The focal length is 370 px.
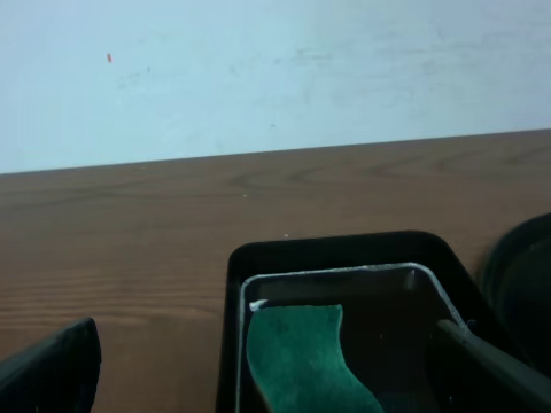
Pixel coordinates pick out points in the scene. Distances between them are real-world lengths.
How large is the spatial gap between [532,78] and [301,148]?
14.72 inches

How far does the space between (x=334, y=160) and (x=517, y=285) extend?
1.020ft

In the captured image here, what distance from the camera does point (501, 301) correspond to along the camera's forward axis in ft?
1.01

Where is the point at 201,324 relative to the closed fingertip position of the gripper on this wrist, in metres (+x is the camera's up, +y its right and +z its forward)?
(-0.065, -0.058, 0.215)

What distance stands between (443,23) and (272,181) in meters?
0.33

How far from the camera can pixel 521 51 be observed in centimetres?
56.6

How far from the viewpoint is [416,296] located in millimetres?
315

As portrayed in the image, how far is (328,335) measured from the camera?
10.08 inches

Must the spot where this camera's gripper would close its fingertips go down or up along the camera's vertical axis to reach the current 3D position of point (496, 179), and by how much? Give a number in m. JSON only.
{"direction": "up", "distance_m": 0.069}

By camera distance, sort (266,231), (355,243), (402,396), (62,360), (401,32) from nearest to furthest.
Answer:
1. (62,360)
2. (402,396)
3. (355,243)
4. (266,231)
5. (401,32)

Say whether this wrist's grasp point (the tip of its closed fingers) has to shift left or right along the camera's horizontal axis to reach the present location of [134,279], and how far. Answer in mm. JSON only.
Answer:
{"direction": "left", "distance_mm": 135}

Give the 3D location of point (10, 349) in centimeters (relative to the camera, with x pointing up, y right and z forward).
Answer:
(-11.8, -21.9, 29.7)

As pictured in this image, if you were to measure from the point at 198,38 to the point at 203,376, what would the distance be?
0.44 metres

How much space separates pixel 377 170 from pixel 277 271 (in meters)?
0.26

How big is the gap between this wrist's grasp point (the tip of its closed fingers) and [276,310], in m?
0.18

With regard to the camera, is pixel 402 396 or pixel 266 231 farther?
pixel 266 231

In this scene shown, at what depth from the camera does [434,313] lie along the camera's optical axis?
298 millimetres

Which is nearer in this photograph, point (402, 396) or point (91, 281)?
point (402, 396)

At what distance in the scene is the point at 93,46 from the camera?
1.696ft

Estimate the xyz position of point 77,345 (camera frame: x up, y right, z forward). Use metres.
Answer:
(-0.032, -0.045, 0.083)

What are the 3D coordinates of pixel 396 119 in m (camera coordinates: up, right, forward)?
(0.139, 0.193, 0.603)

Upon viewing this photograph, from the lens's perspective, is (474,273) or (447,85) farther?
(447,85)

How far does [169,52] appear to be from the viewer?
1.727 feet

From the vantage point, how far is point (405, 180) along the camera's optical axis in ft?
1.66

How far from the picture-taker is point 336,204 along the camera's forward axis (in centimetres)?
46.1

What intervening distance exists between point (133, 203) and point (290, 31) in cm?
32.3

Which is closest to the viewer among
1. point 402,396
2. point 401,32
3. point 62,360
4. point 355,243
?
point 62,360
